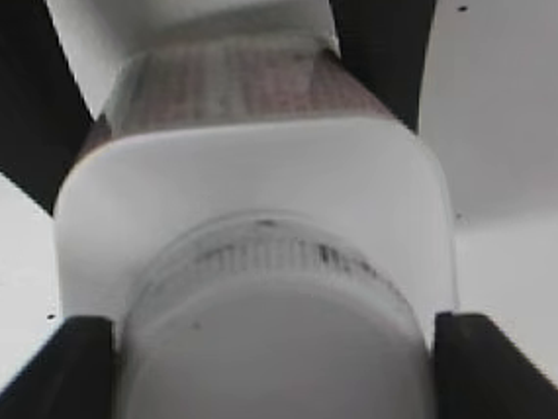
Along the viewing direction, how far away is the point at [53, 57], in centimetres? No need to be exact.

15

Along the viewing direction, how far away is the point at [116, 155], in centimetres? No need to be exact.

13

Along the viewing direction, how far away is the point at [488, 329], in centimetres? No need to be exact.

11

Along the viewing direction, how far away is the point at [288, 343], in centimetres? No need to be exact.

11

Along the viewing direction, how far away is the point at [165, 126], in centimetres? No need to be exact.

13

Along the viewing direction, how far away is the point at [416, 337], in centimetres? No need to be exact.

11

